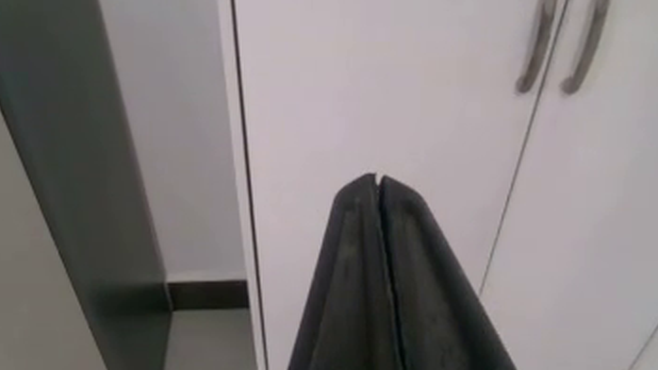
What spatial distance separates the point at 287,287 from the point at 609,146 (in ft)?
1.031

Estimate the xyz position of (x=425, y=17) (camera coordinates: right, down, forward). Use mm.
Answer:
(66, -113, 426)

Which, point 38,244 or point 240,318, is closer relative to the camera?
point 38,244

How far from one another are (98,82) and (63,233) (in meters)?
0.191

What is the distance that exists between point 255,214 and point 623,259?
1.203 feet

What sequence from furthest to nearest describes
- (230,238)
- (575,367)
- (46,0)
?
(230,238), (575,367), (46,0)

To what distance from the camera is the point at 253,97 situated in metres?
0.456

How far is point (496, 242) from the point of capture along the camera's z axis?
57.6 cm

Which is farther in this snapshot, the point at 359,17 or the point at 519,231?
the point at 519,231

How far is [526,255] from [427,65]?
24.2cm

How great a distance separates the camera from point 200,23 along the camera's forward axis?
2.250ft

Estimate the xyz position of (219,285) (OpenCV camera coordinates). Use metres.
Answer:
(-0.171, 0.159, 0.955)

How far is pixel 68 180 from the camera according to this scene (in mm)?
559

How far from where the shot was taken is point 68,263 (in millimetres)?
560

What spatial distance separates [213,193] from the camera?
0.841 m

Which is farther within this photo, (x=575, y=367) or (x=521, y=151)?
(x=575, y=367)

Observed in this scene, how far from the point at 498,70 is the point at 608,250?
0.248 m

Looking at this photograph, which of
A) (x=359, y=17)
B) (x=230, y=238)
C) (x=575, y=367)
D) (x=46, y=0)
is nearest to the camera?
(x=359, y=17)

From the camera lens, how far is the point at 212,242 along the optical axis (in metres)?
0.901

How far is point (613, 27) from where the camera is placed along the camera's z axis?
0.440m

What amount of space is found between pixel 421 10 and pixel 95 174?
38.2 cm

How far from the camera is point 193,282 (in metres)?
0.946

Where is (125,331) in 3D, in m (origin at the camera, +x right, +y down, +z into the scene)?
(-0.240, 0.173, 0.714)
